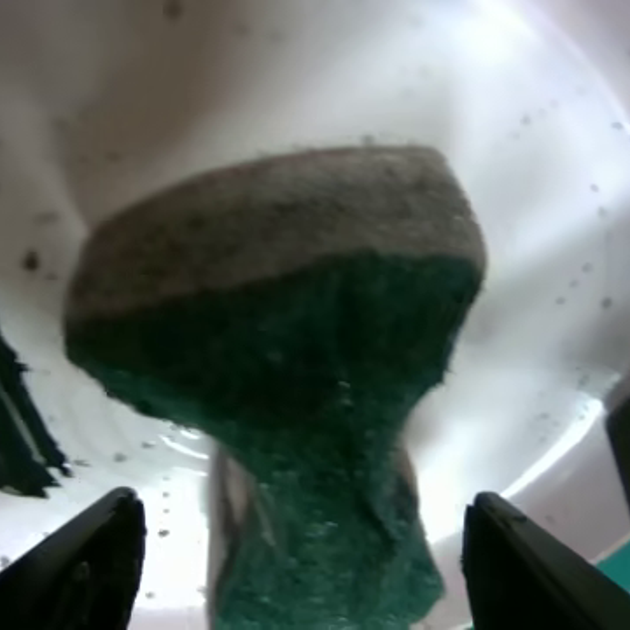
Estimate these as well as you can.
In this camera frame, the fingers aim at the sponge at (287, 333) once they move up.
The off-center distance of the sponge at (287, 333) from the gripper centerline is 1mm left.
